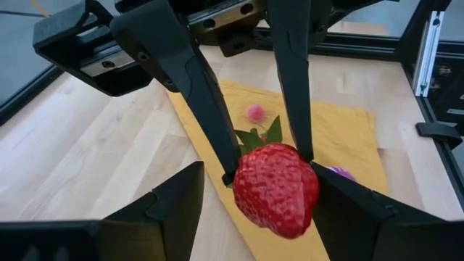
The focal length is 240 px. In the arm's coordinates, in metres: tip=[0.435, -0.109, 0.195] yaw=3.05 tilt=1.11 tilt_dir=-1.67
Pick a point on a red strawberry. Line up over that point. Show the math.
Red strawberry: pixel (276, 185)
Spot straight below the gripper: (255, 173)
Gap right in the image ≈ 0.004 m
Gap up in the image ≈ -0.021 m
Image right, in the arm's axes = (cos(yaw), sin(yaw)) = (cos(3.05), sin(3.05)) = (-0.996, 0.091)
Image up, in the arm's axes = (-sin(yaw), cos(yaw)) = (-0.091, -0.996)
Move = gap right * image right + gap up * image up = 0.004 * (-0.996, 0.091) + (-0.021) * (-0.091, -0.996) = (-0.002, 0.021) m
Target = tip + move = (0.435, -0.109) + (-0.002, 0.021) = (0.433, -0.088) m
Distance to move = sqrt((-0.002)^2 + 0.021^2) = 0.021 m
Lined up before the move (within 0.02 m)? 0.021 >= 0.02, so no
